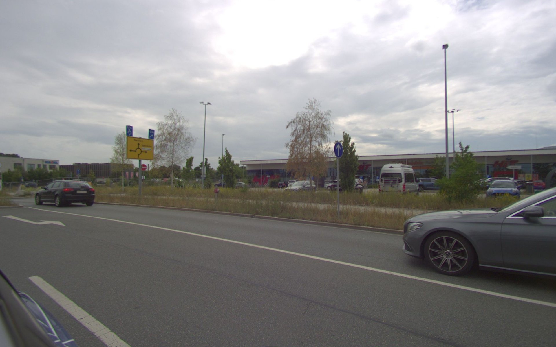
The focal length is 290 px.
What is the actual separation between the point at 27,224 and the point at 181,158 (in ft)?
60.4

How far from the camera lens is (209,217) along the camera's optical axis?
11521 millimetres

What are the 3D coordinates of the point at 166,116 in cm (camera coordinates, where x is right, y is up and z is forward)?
(-1040, 524, 2790)

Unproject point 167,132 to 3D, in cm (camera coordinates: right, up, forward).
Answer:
(-997, 366, 2720)

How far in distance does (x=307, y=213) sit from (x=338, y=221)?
172cm

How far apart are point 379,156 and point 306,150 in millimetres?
44622

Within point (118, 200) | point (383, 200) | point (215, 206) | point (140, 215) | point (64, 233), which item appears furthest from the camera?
point (118, 200)

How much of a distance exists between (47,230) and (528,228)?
1074 cm

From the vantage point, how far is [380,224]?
8.60m

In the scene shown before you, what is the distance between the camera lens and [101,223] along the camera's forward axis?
31.0ft

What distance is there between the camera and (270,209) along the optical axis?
1359 cm

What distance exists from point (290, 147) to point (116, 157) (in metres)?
22.4

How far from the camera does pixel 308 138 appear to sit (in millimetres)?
18609

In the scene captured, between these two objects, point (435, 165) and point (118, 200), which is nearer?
point (118, 200)

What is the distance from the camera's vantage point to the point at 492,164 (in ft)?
177

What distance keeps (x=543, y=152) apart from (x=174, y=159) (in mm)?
57454

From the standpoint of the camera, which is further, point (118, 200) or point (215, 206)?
point (118, 200)

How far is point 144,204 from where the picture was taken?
16.1m

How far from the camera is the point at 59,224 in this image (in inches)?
369

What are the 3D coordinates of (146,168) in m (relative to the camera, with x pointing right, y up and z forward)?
(-11.96, 0.35, 27.07)

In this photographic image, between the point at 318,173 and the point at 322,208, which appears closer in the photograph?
the point at 322,208

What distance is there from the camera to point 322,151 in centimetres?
1793

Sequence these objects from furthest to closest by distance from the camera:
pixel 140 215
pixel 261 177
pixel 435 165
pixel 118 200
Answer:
pixel 261 177, pixel 435 165, pixel 118 200, pixel 140 215
